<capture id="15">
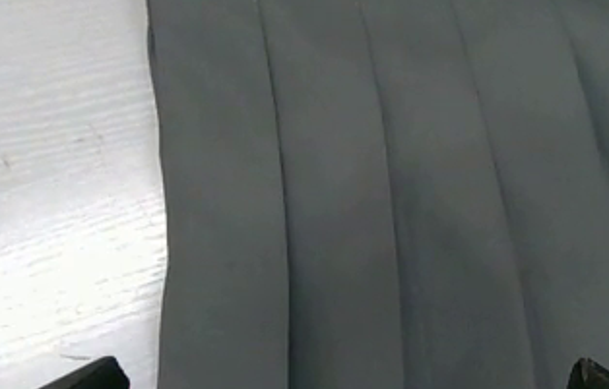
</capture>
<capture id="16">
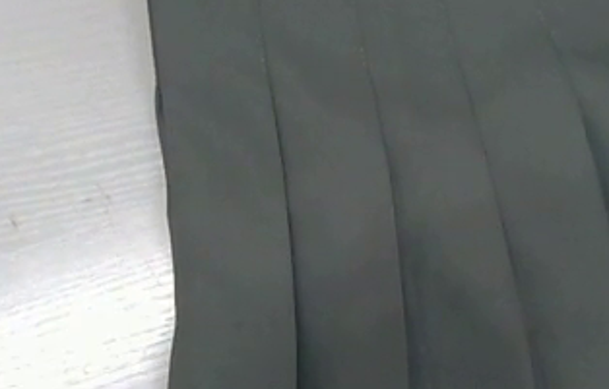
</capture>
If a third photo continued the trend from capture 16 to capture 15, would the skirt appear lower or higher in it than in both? higher
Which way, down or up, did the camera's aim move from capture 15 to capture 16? up
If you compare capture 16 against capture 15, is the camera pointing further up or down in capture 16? up
